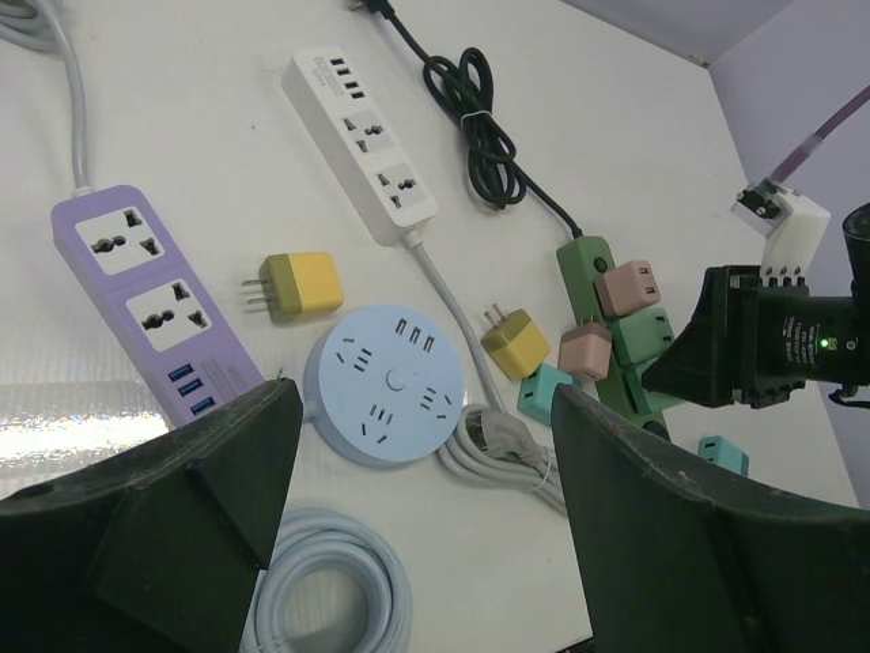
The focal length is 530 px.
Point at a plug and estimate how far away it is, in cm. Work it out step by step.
Location: (514, 340)
Endpoints: (498, 321), (536, 369)
Size in the image = √((536 - 498)² + (369 - 321)²) = 61 px
Real size ≈ 4.9 cm
Distance from the camera = focal length × real size / size in the image = 530 × 4.9 / 61 = 42.6 cm
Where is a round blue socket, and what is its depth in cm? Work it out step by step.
Location: (385, 381)
Endpoints: (359, 311), (410, 462)
Size in the image = √((410 - 359)² + (462 - 311)²) = 159 px
Real size ≈ 10.5 cm
Distance from the camera = focal length × real size / size in the image = 530 × 10.5 / 159 = 35.0 cm
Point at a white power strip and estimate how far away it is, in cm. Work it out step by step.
Location: (358, 142)
Endpoints: (304, 52), (410, 228)
Size in the image = √((410 - 304)² + (228 - 52)²) = 205 px
Real size ≈ 15.6 cm
Distance from the camera = focal length × real size / size in the image = 530 × 15.6 / 205 = 40.3 cm
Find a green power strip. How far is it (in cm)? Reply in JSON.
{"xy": [585, 259], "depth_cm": 49.8}
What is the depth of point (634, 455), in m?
0.090
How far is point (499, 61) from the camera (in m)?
0.571
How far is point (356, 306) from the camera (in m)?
0.390
